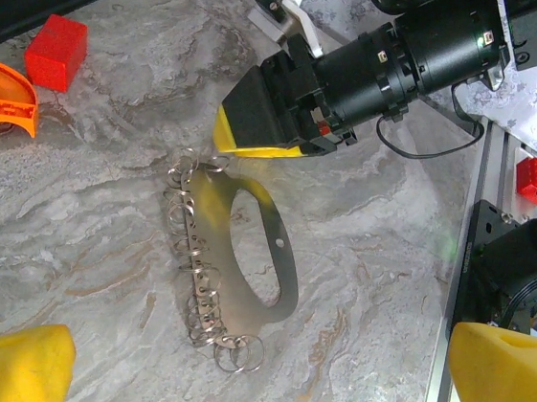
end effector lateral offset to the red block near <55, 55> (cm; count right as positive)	-15.9
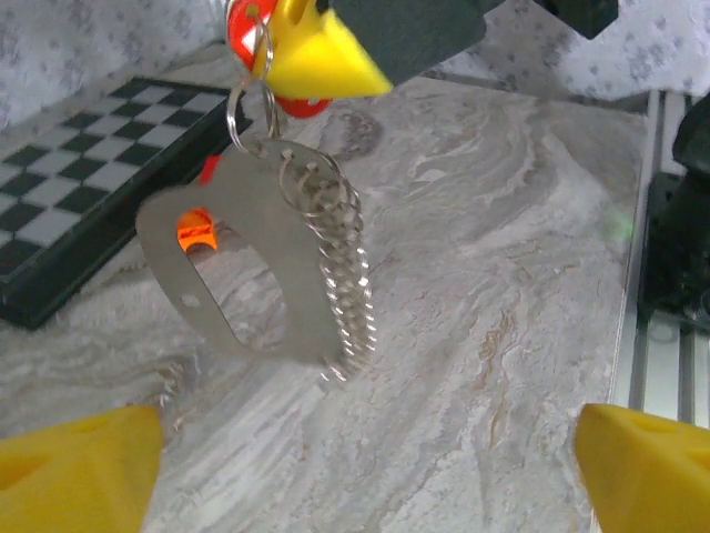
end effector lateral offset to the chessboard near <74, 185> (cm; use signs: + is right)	-28.5
